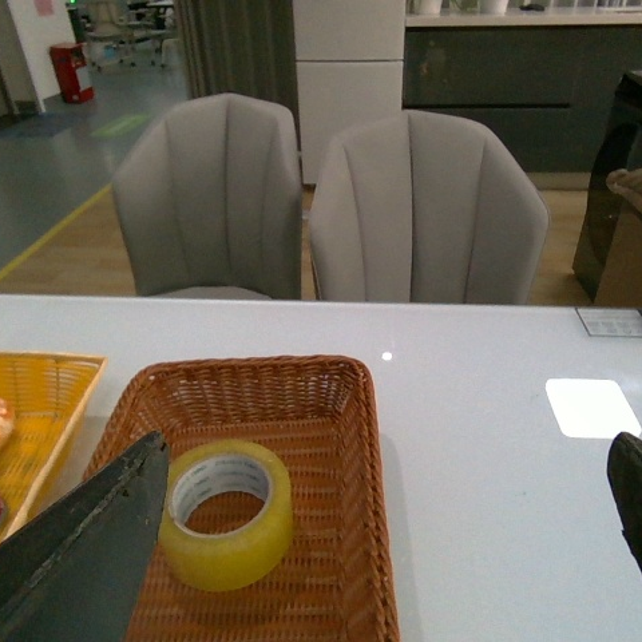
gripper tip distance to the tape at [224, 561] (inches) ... 13.0
